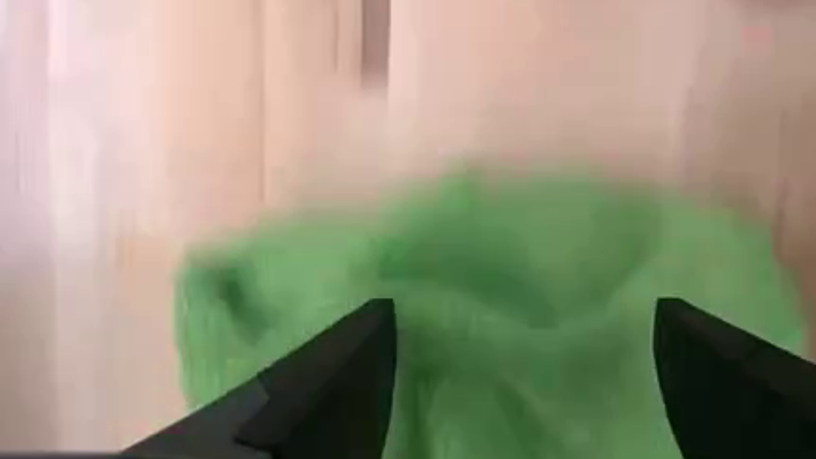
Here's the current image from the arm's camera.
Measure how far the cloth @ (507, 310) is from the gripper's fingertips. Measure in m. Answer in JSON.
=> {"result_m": 0.079}
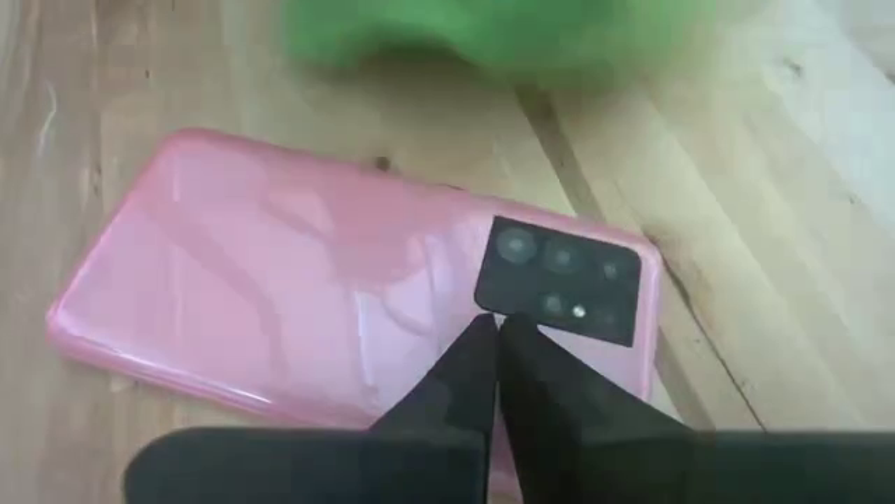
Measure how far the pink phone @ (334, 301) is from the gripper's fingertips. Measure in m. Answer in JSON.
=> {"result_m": 0.039}
